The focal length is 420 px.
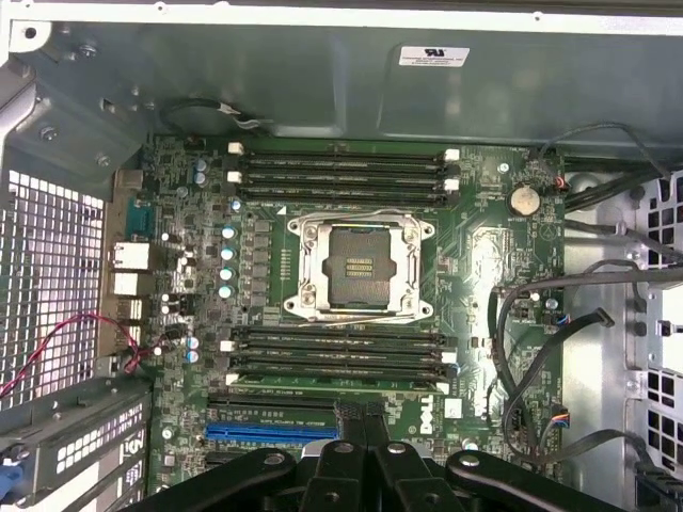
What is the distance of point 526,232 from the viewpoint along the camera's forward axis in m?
0.295

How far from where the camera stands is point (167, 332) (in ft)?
0.947

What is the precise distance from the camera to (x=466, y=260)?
29.4 cm

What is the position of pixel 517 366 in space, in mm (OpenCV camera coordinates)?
(122, 73, 288)

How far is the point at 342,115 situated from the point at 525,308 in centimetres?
17.7

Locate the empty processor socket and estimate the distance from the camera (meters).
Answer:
(361,267), 0.293 meters

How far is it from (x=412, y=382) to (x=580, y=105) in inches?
7.70

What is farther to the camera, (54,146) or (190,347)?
(190,347)

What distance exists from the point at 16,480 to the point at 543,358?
28.8 cm

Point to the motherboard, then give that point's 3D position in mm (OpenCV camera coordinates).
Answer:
(487,251), at (103, -7, 294)

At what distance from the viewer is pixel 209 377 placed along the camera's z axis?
0.295m

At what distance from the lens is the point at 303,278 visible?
0.960ft

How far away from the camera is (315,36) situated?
174 mm

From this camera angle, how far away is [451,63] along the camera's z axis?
0.644 ft

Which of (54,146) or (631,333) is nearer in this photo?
(54,146)

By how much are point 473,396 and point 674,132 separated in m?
0.213

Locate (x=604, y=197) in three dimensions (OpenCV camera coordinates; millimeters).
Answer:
(196, -47, 310)

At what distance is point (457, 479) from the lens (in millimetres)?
96

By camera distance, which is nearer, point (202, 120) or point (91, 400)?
point (91, 400)
